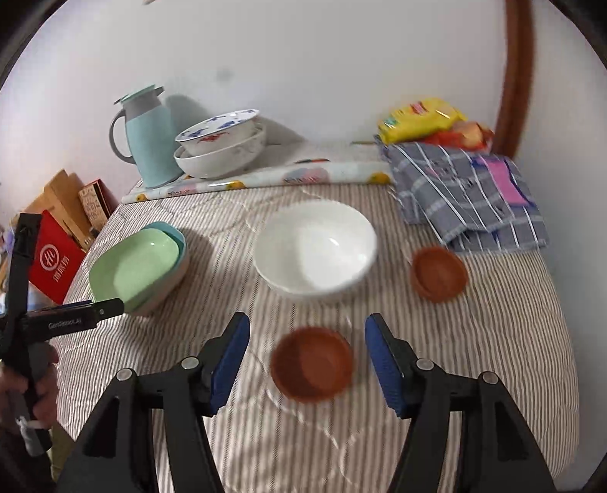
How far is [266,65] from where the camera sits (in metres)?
0.390

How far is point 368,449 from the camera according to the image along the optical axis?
0.143 metres

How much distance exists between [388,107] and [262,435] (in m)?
0.601

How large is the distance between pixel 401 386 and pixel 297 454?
16.2 centimetres

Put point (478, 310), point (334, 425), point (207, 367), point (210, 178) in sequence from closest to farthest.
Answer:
point (207, 367), point (334, 425), point (478, 310), point (210, 178)

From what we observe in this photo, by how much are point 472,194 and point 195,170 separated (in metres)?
0.464

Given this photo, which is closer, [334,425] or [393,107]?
[334,425]

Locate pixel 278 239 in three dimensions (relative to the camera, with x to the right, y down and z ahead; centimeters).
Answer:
(-2.8, -0.8, 26.4)

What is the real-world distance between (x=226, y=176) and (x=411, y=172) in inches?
12.43

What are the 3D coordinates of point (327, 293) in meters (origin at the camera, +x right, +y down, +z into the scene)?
(0.020, 0.038, 0.192)

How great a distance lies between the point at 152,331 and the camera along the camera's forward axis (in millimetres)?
240

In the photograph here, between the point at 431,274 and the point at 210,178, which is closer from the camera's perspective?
the point at 431,274

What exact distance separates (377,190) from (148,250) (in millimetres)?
376

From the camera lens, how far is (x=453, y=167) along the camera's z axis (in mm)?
299

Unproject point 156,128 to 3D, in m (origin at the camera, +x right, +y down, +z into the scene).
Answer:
(-0.317, -0.257, 0.391)

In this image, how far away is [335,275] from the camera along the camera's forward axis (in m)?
0.258

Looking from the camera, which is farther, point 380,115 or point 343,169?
point 380,115

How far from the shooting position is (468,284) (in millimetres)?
239

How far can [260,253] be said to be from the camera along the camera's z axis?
237 millimetres

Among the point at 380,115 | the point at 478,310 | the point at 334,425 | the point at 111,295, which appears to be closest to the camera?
the point at 334,425

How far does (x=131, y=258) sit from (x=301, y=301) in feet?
0.959

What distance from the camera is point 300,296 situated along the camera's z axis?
197 mm

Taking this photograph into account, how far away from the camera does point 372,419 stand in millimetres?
162
